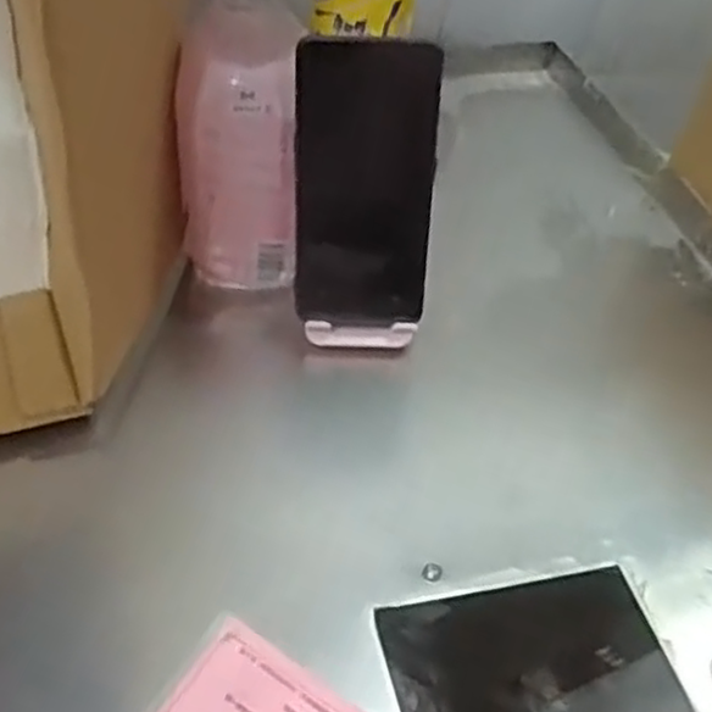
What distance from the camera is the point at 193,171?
1.589ft

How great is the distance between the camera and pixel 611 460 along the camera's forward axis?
49.8 centimetres

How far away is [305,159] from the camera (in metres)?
0.459

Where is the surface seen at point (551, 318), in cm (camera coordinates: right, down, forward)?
(12.6, -2.4, 54.5)

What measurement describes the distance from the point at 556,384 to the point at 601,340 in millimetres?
47

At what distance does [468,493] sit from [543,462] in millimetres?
48

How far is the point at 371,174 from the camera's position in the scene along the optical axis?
1.535 ft

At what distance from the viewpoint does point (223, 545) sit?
509mm

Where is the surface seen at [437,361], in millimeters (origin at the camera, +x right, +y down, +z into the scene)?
(50, 3, 519)

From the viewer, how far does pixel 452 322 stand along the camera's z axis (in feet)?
1.728

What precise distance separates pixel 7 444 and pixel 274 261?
18.9 centimetres

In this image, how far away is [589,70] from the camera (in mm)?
822

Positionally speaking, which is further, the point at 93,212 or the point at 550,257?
the point at 550,257

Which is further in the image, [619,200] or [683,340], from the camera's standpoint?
[619,200]

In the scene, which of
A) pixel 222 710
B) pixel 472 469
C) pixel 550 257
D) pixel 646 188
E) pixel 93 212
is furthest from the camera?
pixel 646 188

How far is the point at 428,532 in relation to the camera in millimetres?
507

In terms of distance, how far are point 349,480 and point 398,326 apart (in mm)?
99

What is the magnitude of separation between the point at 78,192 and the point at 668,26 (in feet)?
2.154

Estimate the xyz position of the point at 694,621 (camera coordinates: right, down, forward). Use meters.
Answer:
(0.182, 0.143, 0.459)

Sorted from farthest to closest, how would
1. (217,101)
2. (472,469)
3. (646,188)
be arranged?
(646,188), (472,469), (217,101)

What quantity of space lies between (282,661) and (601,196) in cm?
43.1

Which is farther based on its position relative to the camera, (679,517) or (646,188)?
(646,188)

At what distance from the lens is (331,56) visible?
0.434 metres
